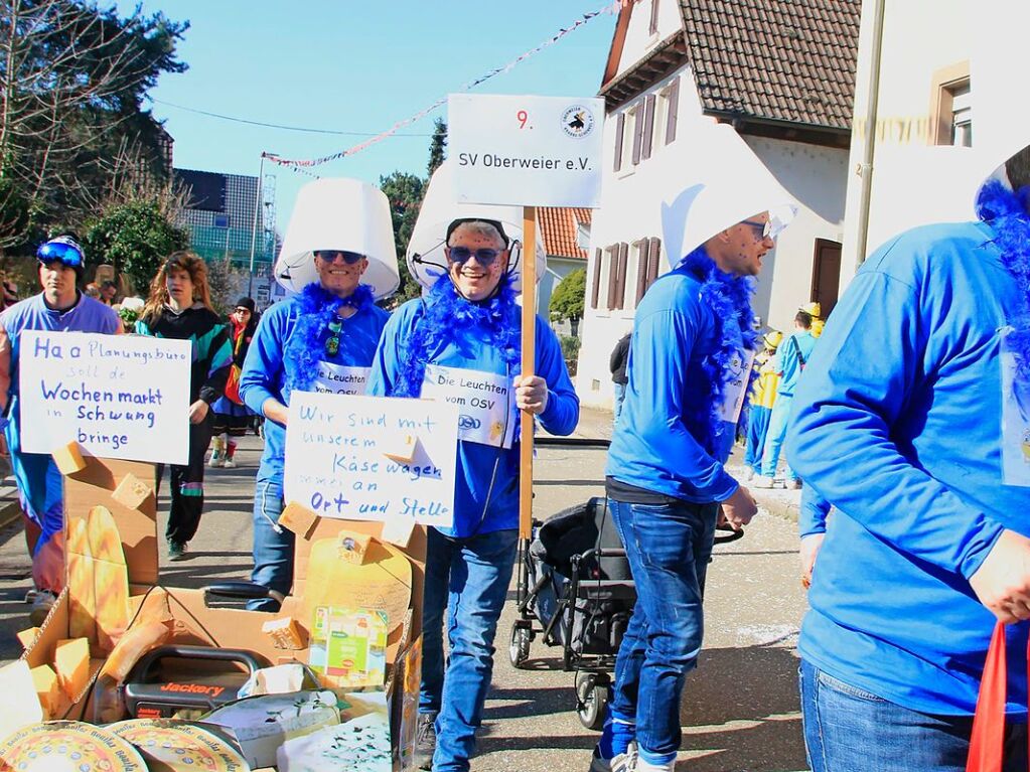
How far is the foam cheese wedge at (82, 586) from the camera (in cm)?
311.9
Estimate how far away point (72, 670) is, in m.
2.834
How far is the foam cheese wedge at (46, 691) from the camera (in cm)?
268.0
